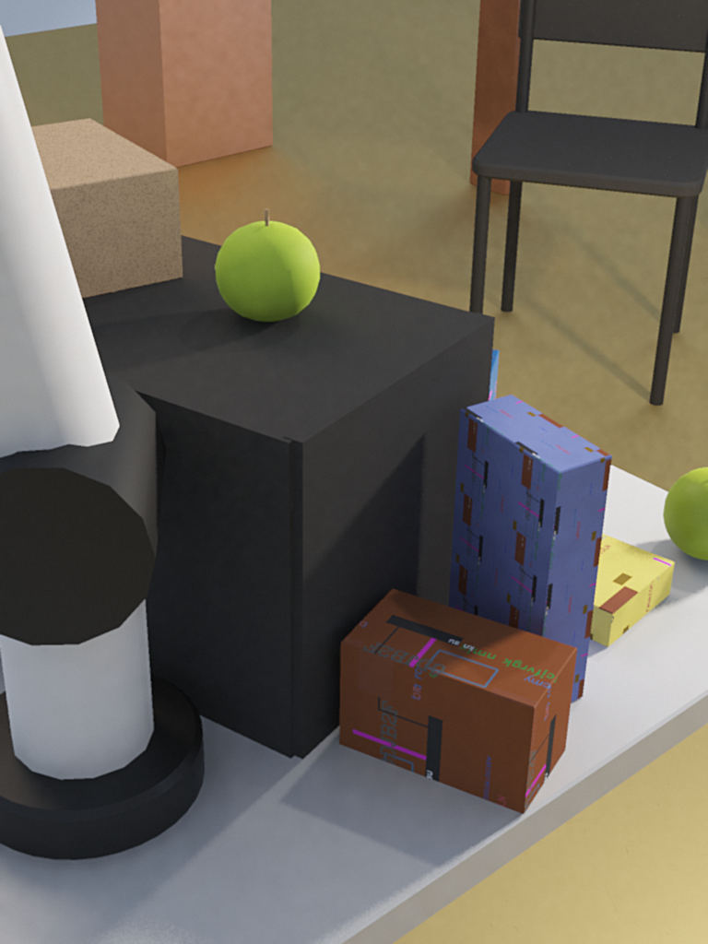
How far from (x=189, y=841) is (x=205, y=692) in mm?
106

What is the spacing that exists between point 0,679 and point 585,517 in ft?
1.24

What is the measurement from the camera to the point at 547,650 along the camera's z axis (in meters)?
0.79

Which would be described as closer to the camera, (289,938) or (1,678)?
(289,938)

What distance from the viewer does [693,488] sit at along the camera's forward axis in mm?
991

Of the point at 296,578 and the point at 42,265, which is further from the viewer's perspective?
the point at 296,578

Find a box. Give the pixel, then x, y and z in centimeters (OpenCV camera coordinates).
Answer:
[456,698], at (5.6, 12.4, 77.1)

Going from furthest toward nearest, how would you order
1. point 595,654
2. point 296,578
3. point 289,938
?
point 595,654, point 296,578, point 289,938

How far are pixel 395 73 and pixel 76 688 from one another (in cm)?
476.1

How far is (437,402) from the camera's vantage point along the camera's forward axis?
2.736 feet

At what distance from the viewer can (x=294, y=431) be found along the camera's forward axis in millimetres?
729

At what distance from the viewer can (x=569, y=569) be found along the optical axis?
81.4 centimetres

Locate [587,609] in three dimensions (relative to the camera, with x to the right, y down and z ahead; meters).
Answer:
(0.140, 0.083, 0.841)

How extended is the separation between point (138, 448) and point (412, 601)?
21.1 centimetres

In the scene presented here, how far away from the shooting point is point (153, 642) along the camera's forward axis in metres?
0.85

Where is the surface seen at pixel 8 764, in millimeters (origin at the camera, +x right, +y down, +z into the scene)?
(-187, 159, 762)

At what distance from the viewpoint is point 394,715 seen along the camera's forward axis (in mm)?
801

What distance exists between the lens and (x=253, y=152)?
169.10 inches
